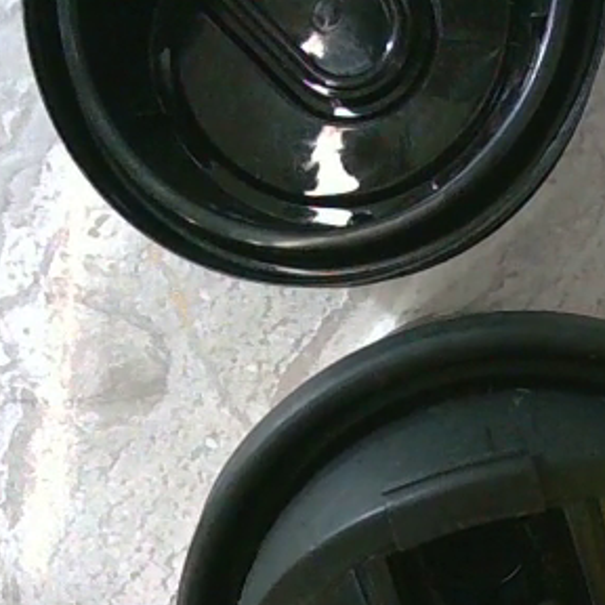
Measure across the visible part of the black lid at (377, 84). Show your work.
True size: about 8.4 cm
Edge pixels: (40, 84), (589, 84)
Size in the image = 589 - 40 = 549 px
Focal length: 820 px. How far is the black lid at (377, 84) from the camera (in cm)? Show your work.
Distance from the camera = focal length * true size / size in the image = 820 * 8.4 / 549 = 12.5 cm
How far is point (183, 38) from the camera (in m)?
0.14
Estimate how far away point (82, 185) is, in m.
0.20
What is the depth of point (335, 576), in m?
0.09
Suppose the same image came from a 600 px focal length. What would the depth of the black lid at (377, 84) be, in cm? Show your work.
Distance from the camera = focal length * true size / size in the image = 600 * 8.4 / 549 = 9.2 cm
